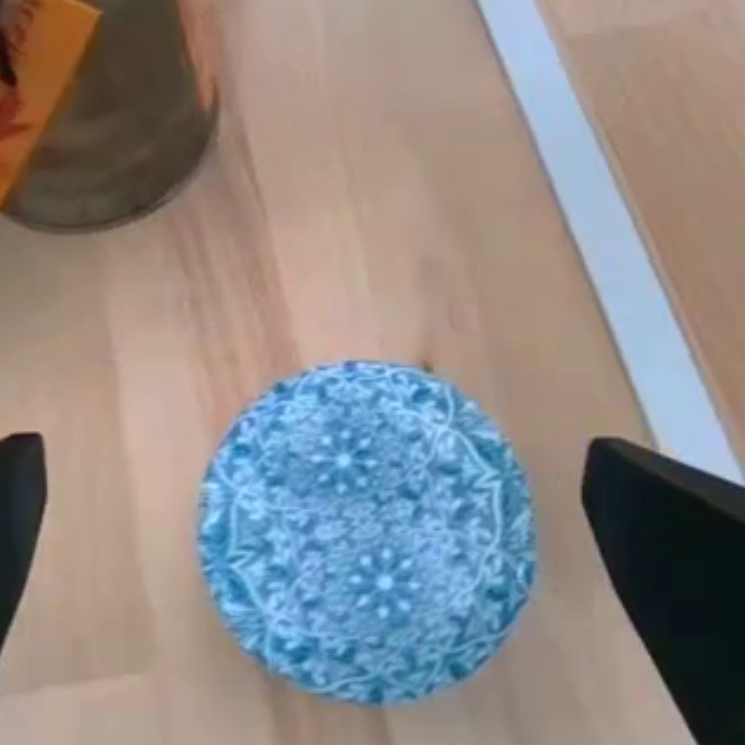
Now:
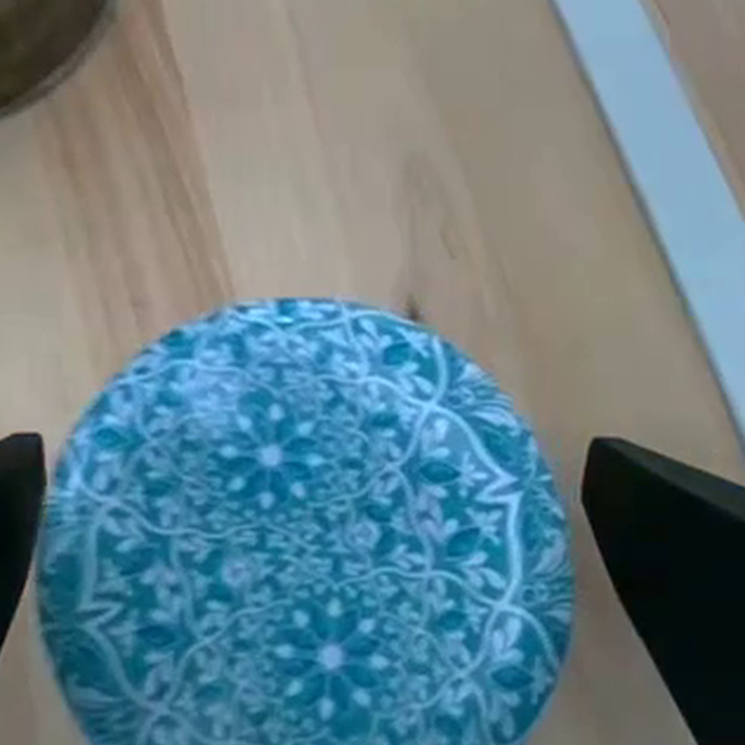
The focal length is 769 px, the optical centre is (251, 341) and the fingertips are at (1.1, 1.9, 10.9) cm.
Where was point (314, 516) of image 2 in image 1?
[371, 498]
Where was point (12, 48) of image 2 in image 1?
[147, 176]
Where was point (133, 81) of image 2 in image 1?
[227, 196]
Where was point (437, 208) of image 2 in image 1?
[445, 292]
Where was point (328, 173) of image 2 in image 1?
[367, 266]
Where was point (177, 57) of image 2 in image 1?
[258, 179]
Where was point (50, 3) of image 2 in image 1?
[174, 146]
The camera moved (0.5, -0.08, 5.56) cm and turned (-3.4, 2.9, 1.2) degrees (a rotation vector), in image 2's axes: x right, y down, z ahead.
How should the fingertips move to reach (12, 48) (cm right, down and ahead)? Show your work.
Same point in image 1: (147, 176)
Lens distortion: small
With the camera's turn undone = (147, 176) rotated by (3.4, -2.9, -1.2) degrees = (101, 129)
Disparity in x = 101 - 12 = 89 px
Pixels from centre = 101 - 251 = -150 px
Depth = (focal length * move right - pixels from centre * move ahead) / disparity = (769 * 0.5 - (-150) * 5.56) / 89 = (384.5 - (-834)) / 89 = 1218.5 / 89 = 13.7 cm
Right of the camera = (x - centre x) * depth / focal length = (12 - 251) * 13.7 / 769 = -4.3 cm
Down from the camera = (y - centre y) * depth / focal length = (48 - 341) * 13.7 / 769 = -5.2 cm
Offset = (right, down, depth) - fingertips = (-4.3, -5.2, 13.7) - (1.1, 1.9, 10.9) = (-5.4, -7.1, 2.8) cm
Between the fingers? no
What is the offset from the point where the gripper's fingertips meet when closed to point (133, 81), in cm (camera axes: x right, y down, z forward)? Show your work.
Same point in image 1: (227, 196)
Lens distortion: small
With the camera's turn undone = (227, 196) rotated by (3.4, -2.9, -1.2) degrees = (184, 149)
Disparity in y = 149 - 81 = 68 px
Pixels from centre = 149 - 341 = -192 px
Depth = (focal length * move down - pixels from centre * move ahead) / disparity = (769 * (-0.08) - (-192) * 5.56) / 68 = (-61.52 - (-1067.52)) / 68 = 1006 / 68 = 14.8 cm
Right of the camera = (x - centre x) * depth / focal length = (133 - 251) * 14.8 / 769 = -2.3 cm
Down from the camera = (y - centre y) * depth / focal length = (81 - 341) * 14.8 / 769 = -5.0 cm
Offset = (right, down, depth) - fingertips = (-2.3, -5.0, 14.8) - (1.1, 1.9, 10.9) = (-3.4, -6.9, 3.9) cm
Between the fingers? no
